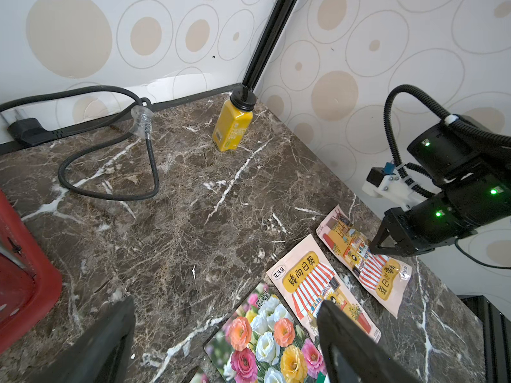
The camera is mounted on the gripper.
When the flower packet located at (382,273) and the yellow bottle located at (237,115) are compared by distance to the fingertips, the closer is the yellow bottle.
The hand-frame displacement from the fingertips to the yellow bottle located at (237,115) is 0.023 m to the right, 0.033 m up and 0.305 m forward.
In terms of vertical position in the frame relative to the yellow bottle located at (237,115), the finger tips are further down.
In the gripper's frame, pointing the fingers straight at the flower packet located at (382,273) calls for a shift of 0.296 m to the right and 0.220 m down.
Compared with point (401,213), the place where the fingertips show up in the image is lower.
